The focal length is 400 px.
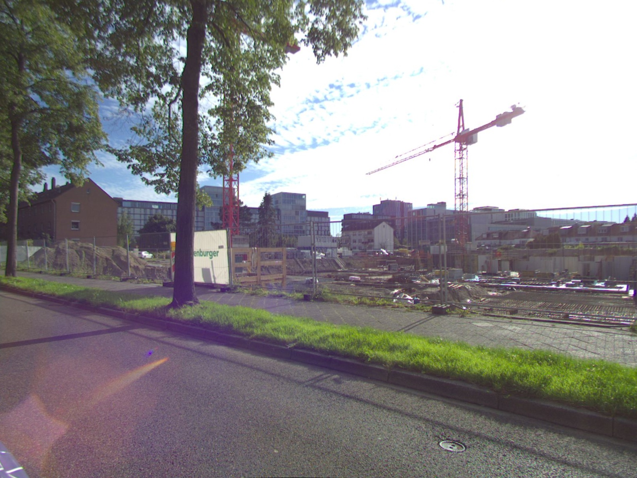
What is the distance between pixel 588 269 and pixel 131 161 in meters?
64.1

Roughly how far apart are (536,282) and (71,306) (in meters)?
52.0

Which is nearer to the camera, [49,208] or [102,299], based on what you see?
[102,299]

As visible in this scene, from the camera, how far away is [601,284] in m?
48.2

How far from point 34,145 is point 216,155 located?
13.9 m

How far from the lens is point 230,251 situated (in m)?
12.6

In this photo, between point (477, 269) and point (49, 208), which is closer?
point (49, 208)

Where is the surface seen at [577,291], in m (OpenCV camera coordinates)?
(27.34, 5.41, 43.81)

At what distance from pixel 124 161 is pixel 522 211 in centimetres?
919

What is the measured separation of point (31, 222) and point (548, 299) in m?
75.0

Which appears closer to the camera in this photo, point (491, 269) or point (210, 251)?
point (210, 251)

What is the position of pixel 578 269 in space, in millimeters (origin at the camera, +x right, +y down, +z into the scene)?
(42317, 4864, 67379)

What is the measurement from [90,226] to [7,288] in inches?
2129

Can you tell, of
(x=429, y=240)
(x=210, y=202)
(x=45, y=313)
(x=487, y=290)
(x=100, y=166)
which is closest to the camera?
(x=429, y=240)

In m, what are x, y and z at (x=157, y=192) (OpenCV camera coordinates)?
(-4.63, -1.31, 11.18)

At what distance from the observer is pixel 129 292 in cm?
1281

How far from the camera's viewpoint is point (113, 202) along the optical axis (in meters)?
65.2

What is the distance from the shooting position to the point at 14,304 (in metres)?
10.7

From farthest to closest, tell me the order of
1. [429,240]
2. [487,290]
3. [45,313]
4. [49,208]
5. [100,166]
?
[49,208] > [487,290] > [100,166] > [45,313] > [429,240]

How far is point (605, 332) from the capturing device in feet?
73.8

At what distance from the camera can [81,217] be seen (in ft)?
200

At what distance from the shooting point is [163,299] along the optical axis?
396 inches

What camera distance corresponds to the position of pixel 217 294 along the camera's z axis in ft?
38.9
